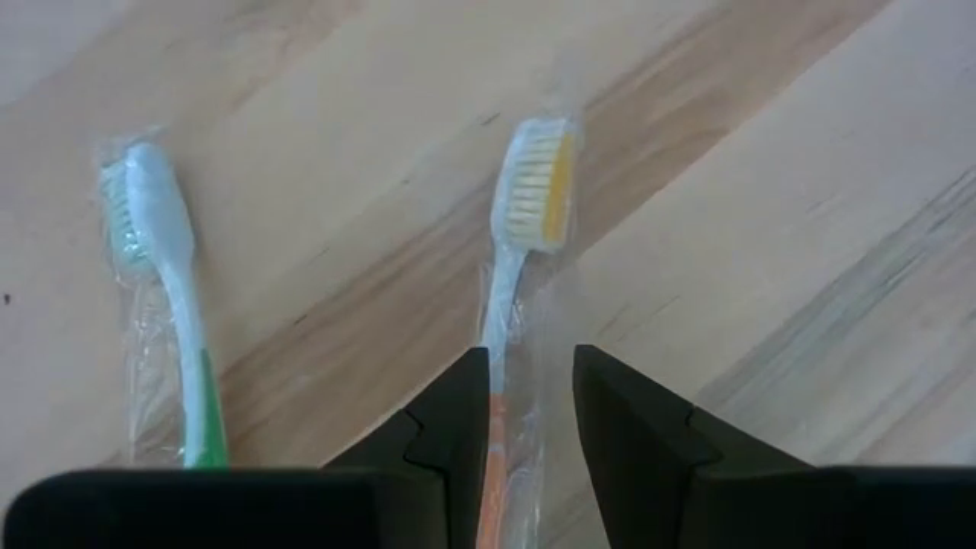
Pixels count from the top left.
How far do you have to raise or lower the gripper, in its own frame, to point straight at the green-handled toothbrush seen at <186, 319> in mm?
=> Move 3 mm up.
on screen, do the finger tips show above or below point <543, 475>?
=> The finger tips appear above point <543, 475> in the picture.
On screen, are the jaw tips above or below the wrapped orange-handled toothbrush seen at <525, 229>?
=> In the image, the jaw tips are below the wrapped orange-handled toothbrush seen at <525, 229>.
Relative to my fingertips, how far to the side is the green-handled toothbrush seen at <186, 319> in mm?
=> From here, 88 mm to the left.
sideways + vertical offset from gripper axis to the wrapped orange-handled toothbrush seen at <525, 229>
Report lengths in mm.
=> 2 mm to the left and 26 mm up to line up with the wrapped orange-handled toothbrush seen at <525, 229>.
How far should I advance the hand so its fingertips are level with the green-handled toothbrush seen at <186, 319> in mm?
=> Roughly 17 mm ahead of the tips.
